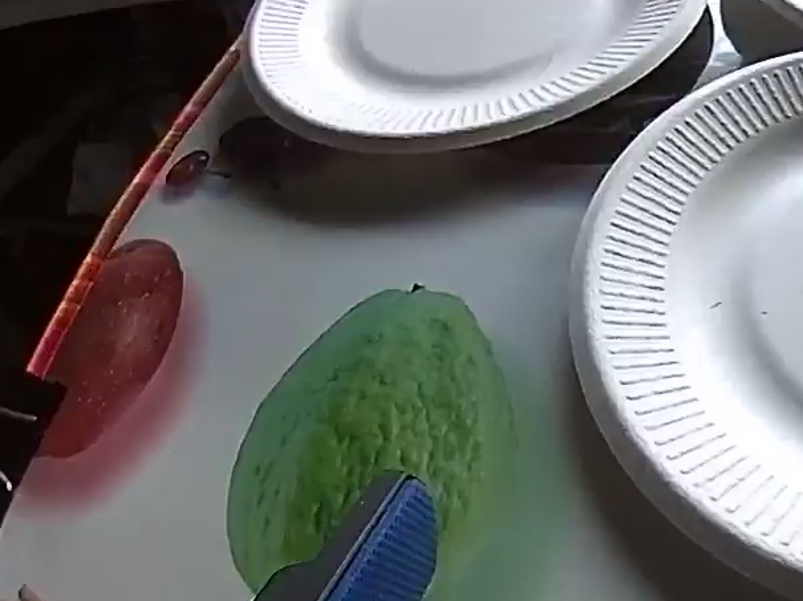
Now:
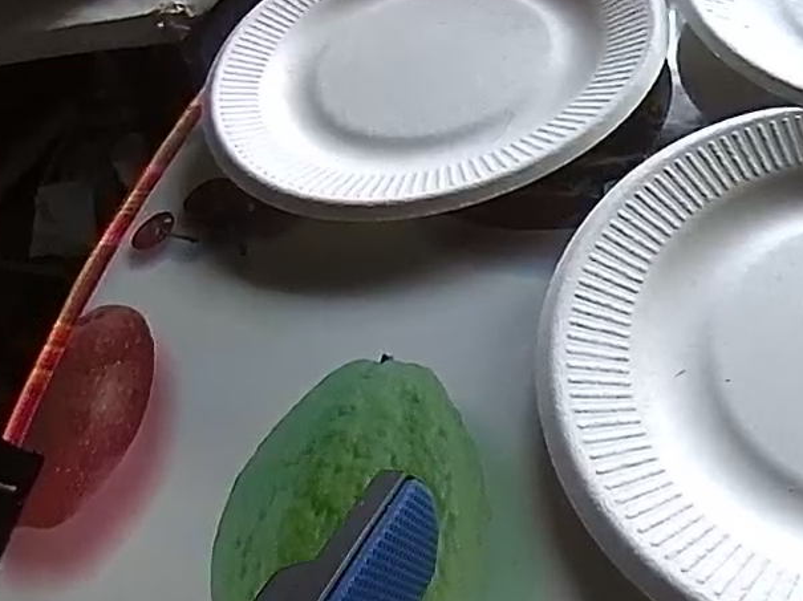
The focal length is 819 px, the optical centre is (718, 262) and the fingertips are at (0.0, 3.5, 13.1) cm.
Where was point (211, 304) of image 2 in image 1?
[244, 236]
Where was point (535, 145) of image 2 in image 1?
[575, 81]
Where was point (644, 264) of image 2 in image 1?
[682, 197]
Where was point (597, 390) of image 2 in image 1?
[631, 317]
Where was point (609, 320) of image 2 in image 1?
[646, 249]
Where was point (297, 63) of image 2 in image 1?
[338, 6]
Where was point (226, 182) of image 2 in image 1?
[263, 120]
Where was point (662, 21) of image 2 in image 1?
out of view
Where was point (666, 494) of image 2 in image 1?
[698, 422]
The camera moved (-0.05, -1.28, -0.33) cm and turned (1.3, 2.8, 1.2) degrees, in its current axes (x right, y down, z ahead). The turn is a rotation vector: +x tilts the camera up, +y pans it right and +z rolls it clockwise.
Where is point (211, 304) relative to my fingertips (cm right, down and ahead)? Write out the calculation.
Match in image 1: (244, 236)
Lens distortion: too large to triangulate
Depth: about 21.6 cm
Right of the camera: about -15.6 cm
Down from the camera: about 1.3 cm
From the fingertips = (right, down, depth) - fingertips = (-15.6, 1.3, 21.6) - (0.0, 3.5, 13.1) = (-15.6, -2.2, 8.5) cm
If I closed now, would that point be between the fingertips? no
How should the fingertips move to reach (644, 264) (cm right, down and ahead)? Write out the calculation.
Match in image 1: (682, 197)
Lens distortion: small
Corrected for the turn = (682, 197) rotated by (-1.3, -2.8, -1.2) degrees = (641, 217)
Parallax in y = 217 - 264 = -47 px
Pixels from centre = 217 - 262 = -45 px
Depth = (focal length * move down - pixels from centre * move ahead) / parallax = (819 * (-1.28) - (-45) * (-0.33)) / (-47) = (-1048.32 - 14.85) / (-47) = -1063.17 / (-47) = 22.6 cm
Right of the camera = (x - centre x) * depth / focal length = (644 - 718) * 22.6 / 819 = -2.0 cm
Down from the camera = (y - centre y) * depth / focal length = (264 - 262) * 22.6 / 819 = 0.1 cm
From the fingertips = (right, down, depth) - fingertips = (-2.0, 0.1, 22.6) - (0.0, 3.5, 13.1) = (-2.0, -3.4, 9.5) cm
If I closed now, would that point be between the fingertips? no
